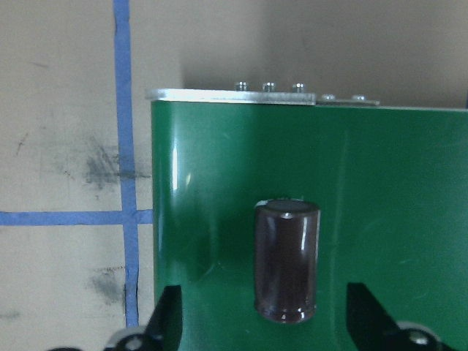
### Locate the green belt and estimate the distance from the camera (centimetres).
(394,190), 18 centimetres

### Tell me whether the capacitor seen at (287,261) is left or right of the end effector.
Going by the photo, right.

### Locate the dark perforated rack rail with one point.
There isn't a dark perforated rack rail in this view.

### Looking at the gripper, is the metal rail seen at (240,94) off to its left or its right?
Left, as far as I can tell.

